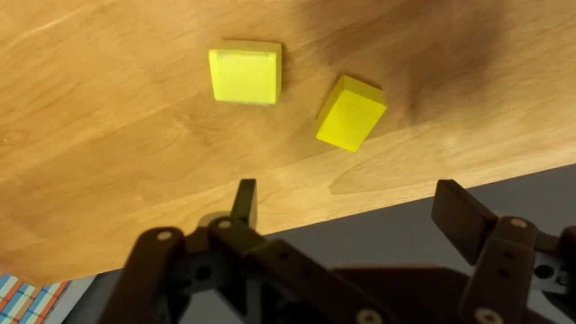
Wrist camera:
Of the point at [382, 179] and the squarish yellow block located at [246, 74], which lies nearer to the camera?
squarish yellow block located at [246, 74]
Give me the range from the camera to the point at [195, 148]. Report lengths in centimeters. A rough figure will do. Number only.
24
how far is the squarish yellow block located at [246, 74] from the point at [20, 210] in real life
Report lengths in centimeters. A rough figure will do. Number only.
29
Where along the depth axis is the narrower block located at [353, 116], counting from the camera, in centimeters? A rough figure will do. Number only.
19
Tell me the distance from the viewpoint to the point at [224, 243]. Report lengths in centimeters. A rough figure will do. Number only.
10
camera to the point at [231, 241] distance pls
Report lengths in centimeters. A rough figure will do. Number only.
10
